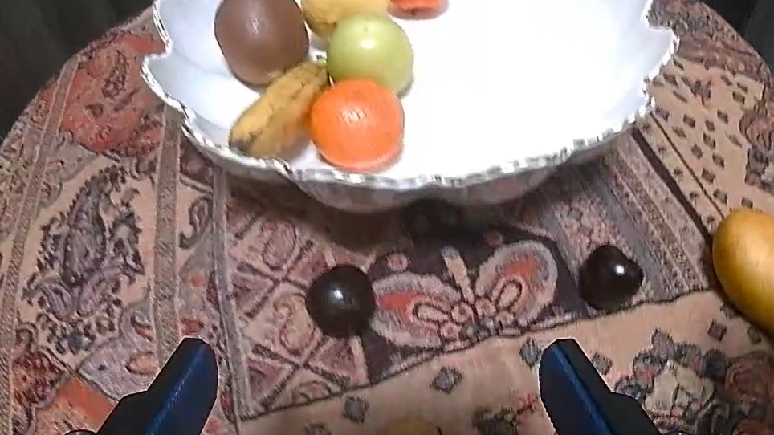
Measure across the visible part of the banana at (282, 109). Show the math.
Actual size ≈ 2.8 cm
Edge pixels: (263, 91), (306, 131)
Size in the image = √((306 − 263)² + (131 − 91)²) = 59 px
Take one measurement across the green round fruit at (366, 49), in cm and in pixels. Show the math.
Actual size ≈ 4.6 cm
Edge pixels: (328, 42), (413, 59)
Size in the image = √((413 − 328)² + (59 − 42)²) = 87 px
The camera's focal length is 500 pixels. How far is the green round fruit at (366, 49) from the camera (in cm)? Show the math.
Distance from the camera = focal length × actual size / size in the image = 500 × 4.6 / 87 = 26.4 cm
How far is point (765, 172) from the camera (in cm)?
23.1
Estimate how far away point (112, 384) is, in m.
0.192
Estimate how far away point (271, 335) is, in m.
0.205
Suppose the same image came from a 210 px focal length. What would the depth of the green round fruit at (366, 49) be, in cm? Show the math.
Distance from the camera = focal length × actual size / size in the image = 210 × 4.6 / 87 = 11.1 cm
